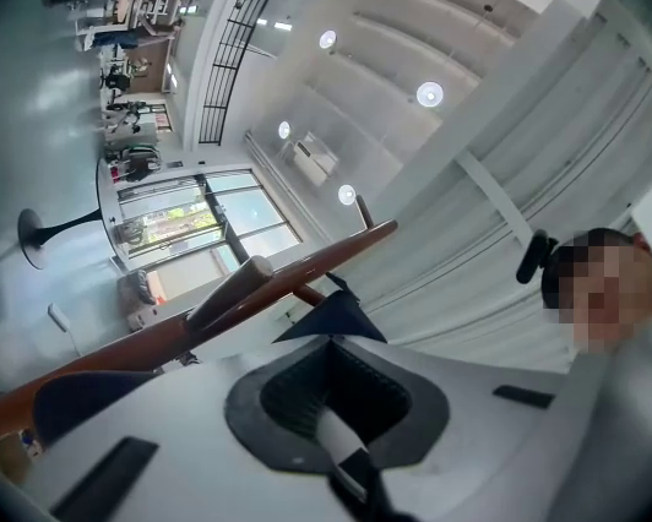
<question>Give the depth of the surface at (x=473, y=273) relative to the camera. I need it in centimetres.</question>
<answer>Maybe 136.4 centimetres.</answer>
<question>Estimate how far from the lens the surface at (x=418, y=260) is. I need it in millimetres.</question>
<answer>Estimated at 1678 millimetres.</answer>
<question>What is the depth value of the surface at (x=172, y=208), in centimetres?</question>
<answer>About 382.8 centimetres from the camera.</answer>
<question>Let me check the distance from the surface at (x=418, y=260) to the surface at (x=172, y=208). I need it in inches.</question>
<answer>214.5 inches</answer>
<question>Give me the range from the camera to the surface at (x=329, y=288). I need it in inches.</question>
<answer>98.7 inches.</answer>
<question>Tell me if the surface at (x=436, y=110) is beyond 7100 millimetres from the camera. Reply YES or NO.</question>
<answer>NO.</answer>
